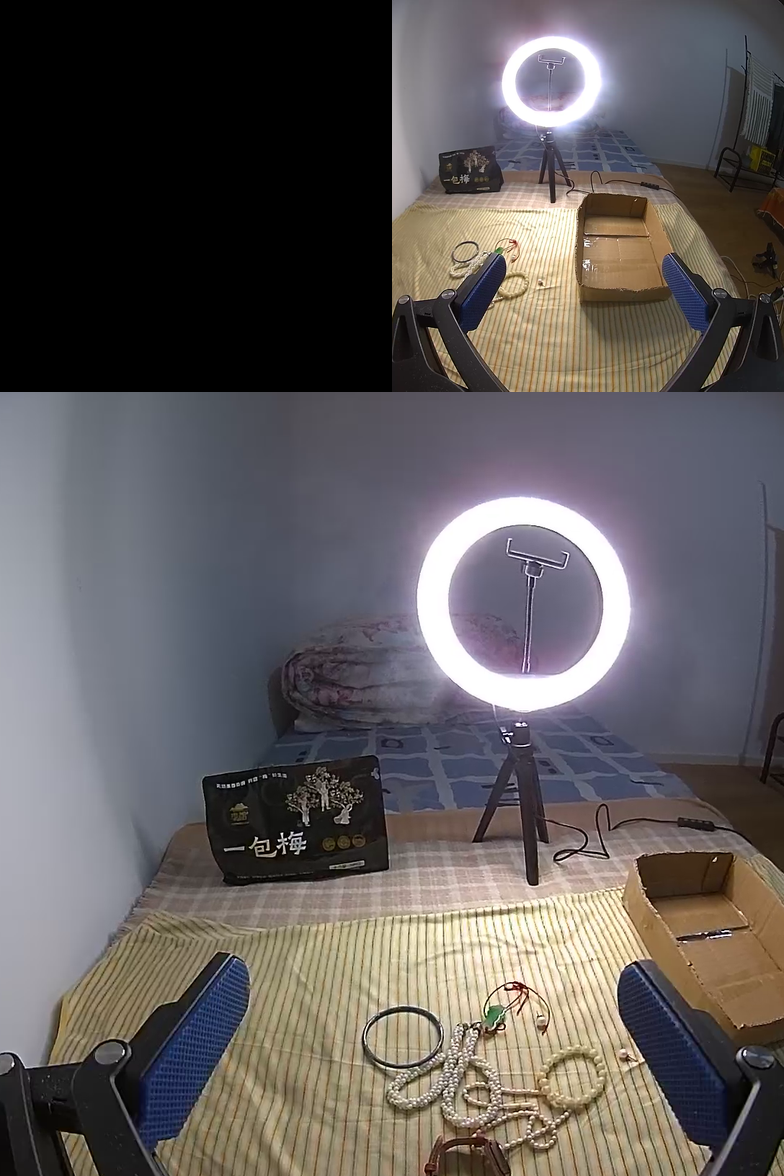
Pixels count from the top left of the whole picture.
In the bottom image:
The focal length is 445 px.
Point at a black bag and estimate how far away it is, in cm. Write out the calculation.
Location: (297, 829)
Endpoints: (290, 764), (302, 879)
Size in the image = sqrt((302 - 290)^2 + (879 - 764)^2) = 116 px
True size ≈ 15.0 cm
Distance = focal length * true size / size in the image = 445 * 15.0 / 116 = 57.5 cm
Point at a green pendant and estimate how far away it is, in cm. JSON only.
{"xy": [492, 1018], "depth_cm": 36.6}
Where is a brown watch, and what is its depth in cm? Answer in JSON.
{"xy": [468, 1165], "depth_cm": 25.0}
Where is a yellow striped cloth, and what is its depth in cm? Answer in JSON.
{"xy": [313, 999], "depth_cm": 39.2}
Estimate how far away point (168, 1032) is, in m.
0.071
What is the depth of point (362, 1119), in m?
0.284
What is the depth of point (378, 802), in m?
0.566
